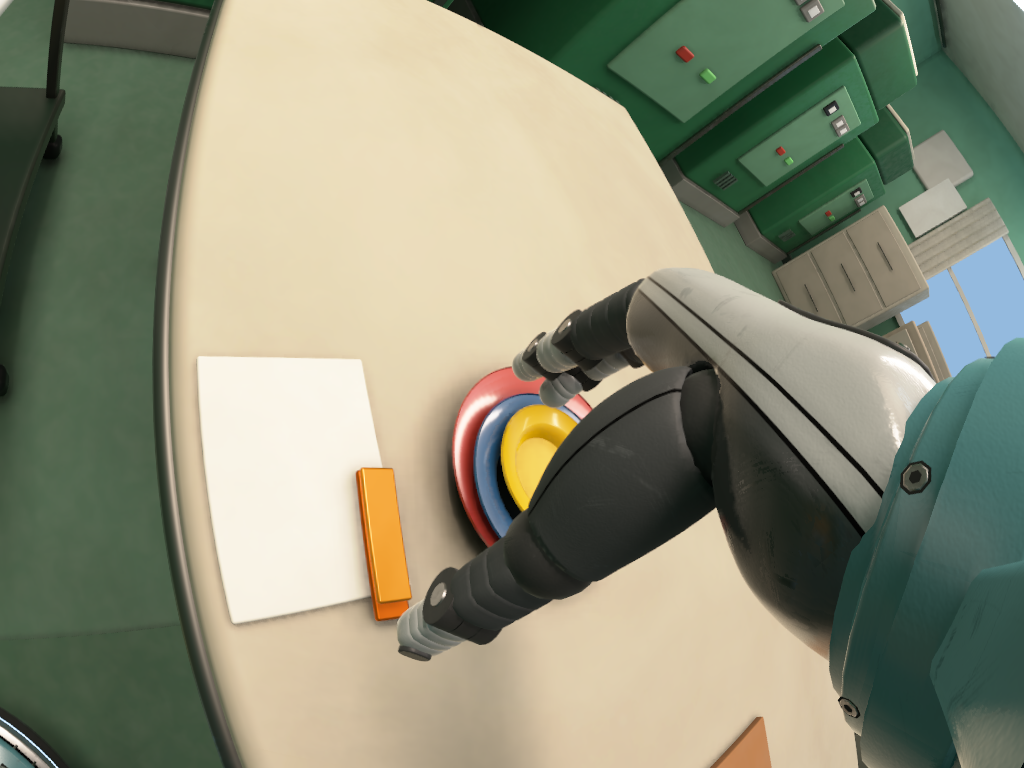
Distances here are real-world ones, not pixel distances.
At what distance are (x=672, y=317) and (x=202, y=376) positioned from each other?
254mm

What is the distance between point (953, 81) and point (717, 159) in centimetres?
412.8

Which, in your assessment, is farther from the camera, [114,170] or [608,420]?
[114,170]

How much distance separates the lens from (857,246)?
12.544ft

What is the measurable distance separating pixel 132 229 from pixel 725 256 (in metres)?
3.790

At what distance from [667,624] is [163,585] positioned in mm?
863

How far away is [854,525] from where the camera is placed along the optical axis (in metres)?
0.048

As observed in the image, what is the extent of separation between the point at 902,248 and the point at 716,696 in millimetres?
4815

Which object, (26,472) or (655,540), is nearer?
(655,540)

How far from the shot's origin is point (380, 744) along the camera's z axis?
0.225 m

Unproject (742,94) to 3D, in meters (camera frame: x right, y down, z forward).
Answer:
(1.257, -1.579, 2.224)

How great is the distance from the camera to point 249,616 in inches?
8.39

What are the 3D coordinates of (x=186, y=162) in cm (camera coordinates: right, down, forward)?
(-24.8, -16.8, 30.0)

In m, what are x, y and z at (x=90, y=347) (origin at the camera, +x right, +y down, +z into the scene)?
(-0.871, -0.075, 0.779)

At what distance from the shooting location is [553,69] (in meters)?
0.826

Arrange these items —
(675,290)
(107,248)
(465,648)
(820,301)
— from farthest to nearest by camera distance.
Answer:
1. (820,301)
2. (107,248)
3. (465,648)
4. (675,290)

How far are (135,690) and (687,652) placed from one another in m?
0.902

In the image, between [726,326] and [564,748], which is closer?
[726,326]

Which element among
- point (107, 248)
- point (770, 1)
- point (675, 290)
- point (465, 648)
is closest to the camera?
point (675, 290)

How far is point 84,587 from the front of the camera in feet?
2.026

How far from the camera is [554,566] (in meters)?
0.098

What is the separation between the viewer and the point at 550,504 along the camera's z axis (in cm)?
9.5

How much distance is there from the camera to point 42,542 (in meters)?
0.591
